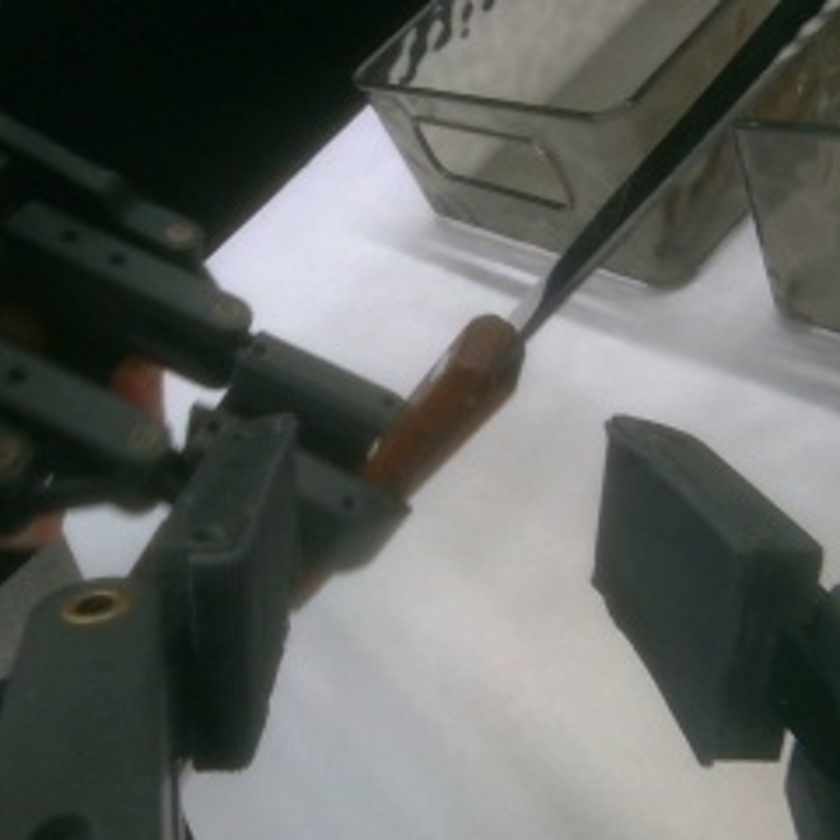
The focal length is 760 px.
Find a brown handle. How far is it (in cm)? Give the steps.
Location: (400, 460)
Endpoints: (422, 388), (474, 429)
Size in pixels = sqrt((474 - 422)**2 + (429 - 388)**2) = 66 px
Physical size ~ 1.2 cm
Distance = focal length * physical size / size in pixels = 760 * 1.2 / 66 = 13.8 cm
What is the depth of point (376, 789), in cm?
21.5
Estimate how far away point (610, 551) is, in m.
0.093
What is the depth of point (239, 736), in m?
0.073
